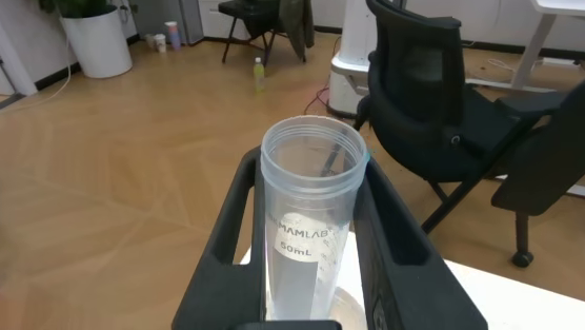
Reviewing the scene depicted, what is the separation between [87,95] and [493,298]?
8.064 feet

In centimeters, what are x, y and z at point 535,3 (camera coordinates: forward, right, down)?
(108.6, 75.0, -49.8)

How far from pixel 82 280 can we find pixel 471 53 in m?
2.873

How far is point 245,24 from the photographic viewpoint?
8.332 feet

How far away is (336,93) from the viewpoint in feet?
6.168

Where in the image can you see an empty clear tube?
(310, 232)

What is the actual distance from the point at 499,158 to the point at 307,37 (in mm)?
1918

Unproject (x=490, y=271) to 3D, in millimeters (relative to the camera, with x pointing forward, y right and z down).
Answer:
(1155, 666, 358)

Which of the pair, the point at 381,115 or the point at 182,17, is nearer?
the point at 381,115

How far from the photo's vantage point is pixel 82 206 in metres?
1.383

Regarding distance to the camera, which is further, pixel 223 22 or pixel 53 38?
pixel 223 22

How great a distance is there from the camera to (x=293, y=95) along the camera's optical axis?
214.0cm

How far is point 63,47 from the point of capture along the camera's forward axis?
233.5 centimetres

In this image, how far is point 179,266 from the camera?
1149 millimetres

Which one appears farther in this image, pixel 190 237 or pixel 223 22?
pixel 223 22

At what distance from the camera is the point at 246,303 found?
7.6cm

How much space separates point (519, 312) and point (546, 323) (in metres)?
0.020

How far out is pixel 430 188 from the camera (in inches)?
58.23
